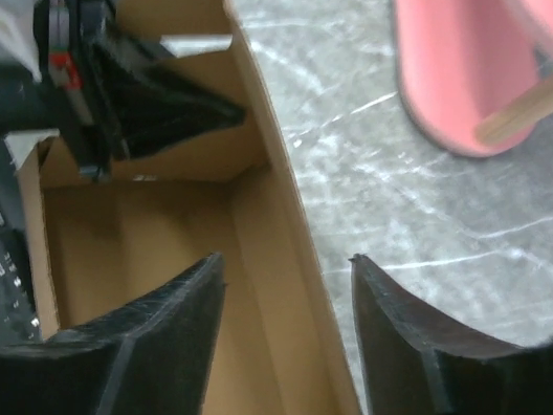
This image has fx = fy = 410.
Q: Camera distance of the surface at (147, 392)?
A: 79 millimetres
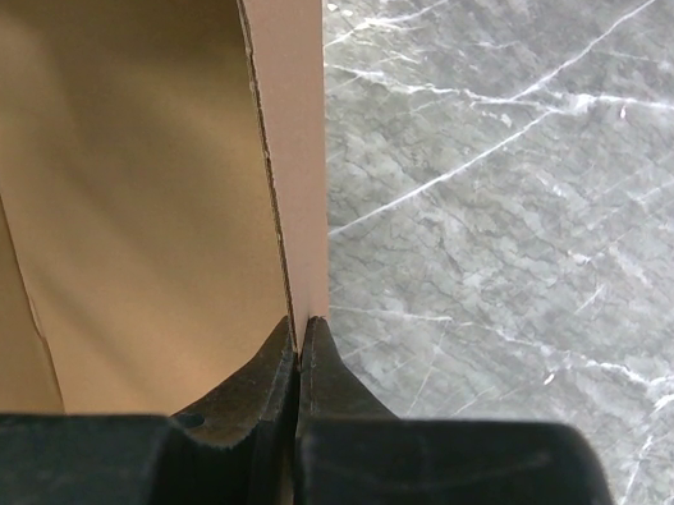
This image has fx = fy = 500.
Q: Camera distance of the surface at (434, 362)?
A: 328 millimetres
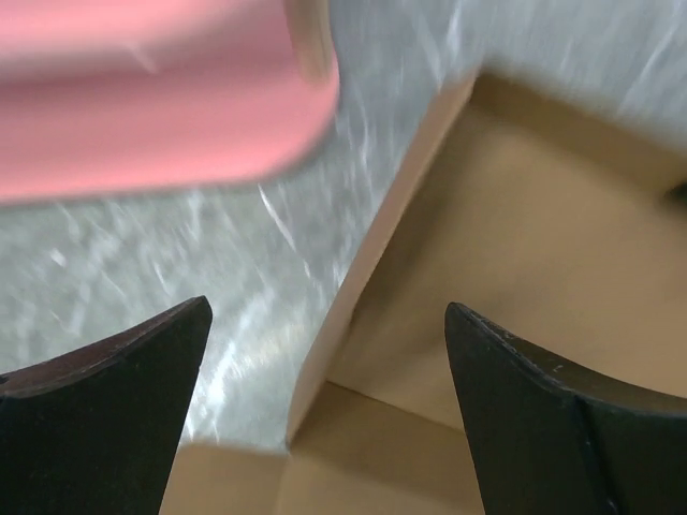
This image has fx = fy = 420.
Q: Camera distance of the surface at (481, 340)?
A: 109 millimetres
